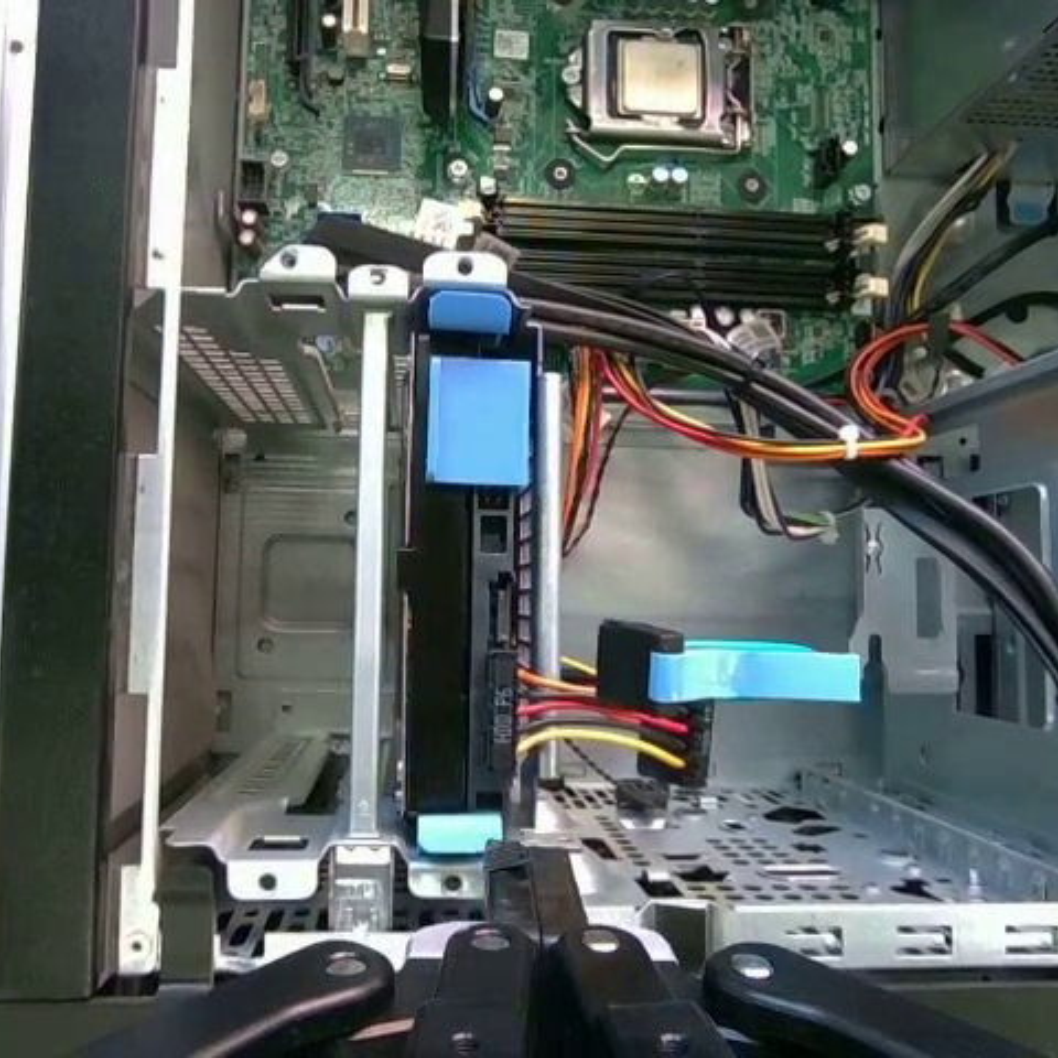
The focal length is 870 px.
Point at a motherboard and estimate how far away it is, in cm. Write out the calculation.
Location: (664, 153)
Edges: (236, 189), (873, 189)
Span in the image = 873 - 236 = 637 px
Real span ≈ 24.4 cm
Depth = focal length × real span / span in the image = 870 × 24.4 / 637 = 33.3 cm
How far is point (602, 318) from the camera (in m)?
0.26
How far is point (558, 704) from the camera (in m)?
0.18
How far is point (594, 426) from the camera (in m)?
0.27
